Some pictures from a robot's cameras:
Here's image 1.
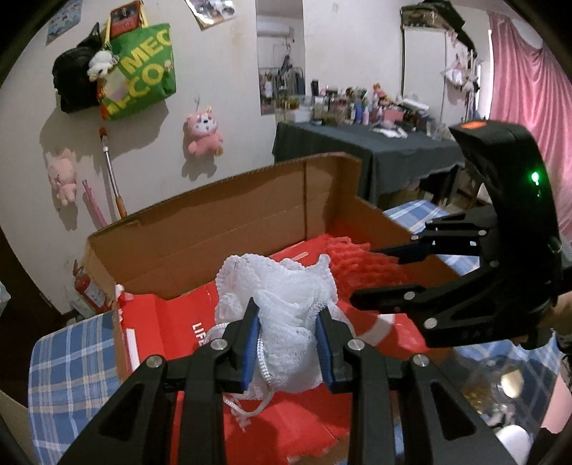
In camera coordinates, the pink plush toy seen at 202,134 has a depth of 0.855 m.
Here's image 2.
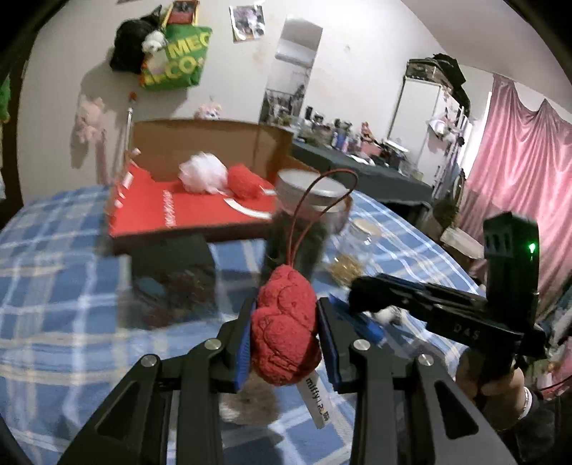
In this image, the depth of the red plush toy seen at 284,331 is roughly 0.093 m.
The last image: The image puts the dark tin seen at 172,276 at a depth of 0.139 m.
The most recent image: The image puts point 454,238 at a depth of 1.645 m.
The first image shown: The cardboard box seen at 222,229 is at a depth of 0.260 m.
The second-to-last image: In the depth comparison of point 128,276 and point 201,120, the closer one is point 128,276.
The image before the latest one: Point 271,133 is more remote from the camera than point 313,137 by 0.237 m.
